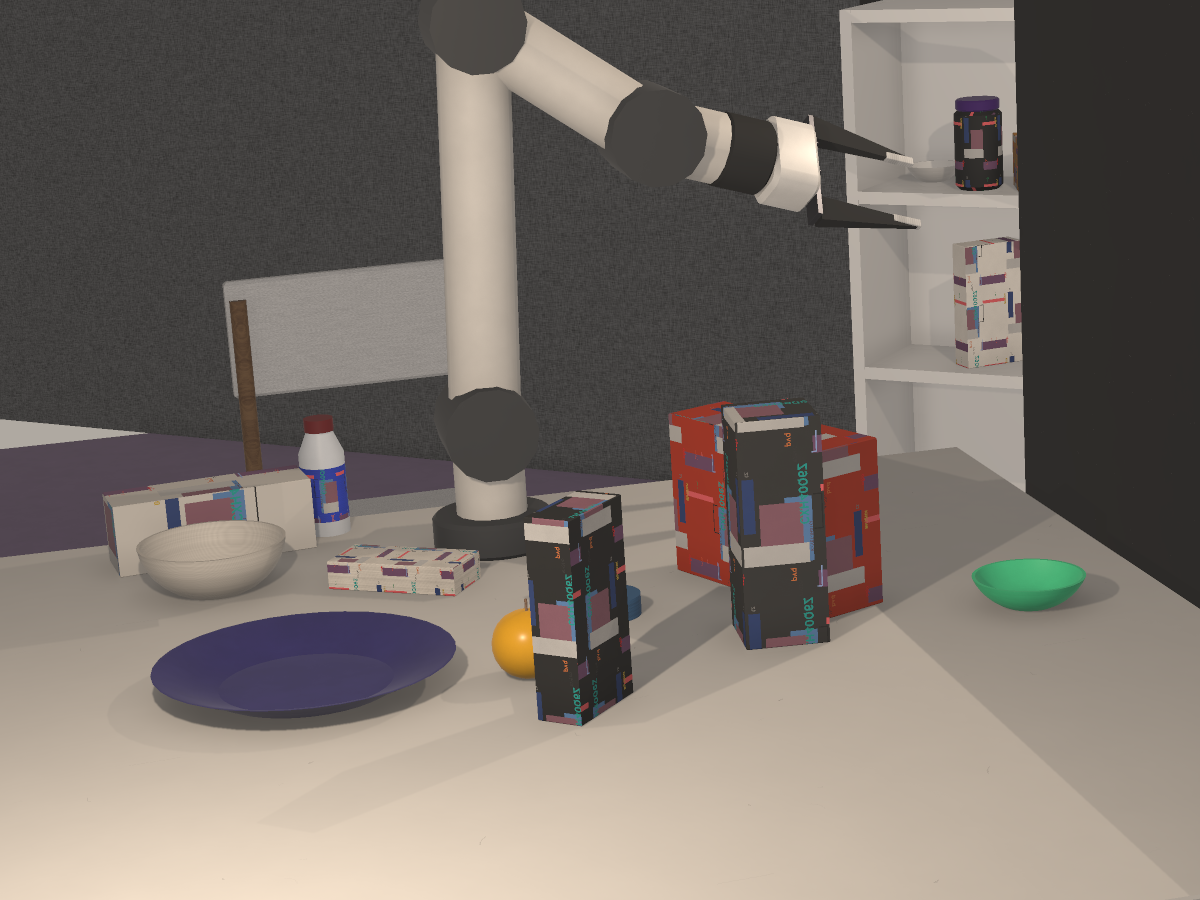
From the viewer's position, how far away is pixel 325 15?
6283mm

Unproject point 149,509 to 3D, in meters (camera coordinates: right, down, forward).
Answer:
(-0.440, 0.058, 2.515)

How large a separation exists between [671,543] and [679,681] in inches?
15.99

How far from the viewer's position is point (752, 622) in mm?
2181

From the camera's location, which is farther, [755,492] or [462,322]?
[462,322]

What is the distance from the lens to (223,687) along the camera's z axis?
7.110 ft

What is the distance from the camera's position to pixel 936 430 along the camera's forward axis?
12.422 ft

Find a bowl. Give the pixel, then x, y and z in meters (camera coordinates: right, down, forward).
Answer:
(212, 544), at (-0.377, 0.092, 2.510)

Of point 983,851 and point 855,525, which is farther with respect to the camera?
point 855,525

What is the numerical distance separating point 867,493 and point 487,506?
423mm

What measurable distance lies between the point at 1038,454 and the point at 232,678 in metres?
1.01

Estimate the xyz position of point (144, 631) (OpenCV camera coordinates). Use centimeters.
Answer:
(-41.5, 16.5, 234.6)

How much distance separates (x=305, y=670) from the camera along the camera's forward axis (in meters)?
2.20

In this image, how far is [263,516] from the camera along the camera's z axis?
8.383ft

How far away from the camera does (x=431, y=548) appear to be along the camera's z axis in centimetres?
245.1

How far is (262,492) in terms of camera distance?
8.364 feet

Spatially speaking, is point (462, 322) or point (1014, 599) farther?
point (462, 322)

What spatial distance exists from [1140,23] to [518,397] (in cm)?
68.1
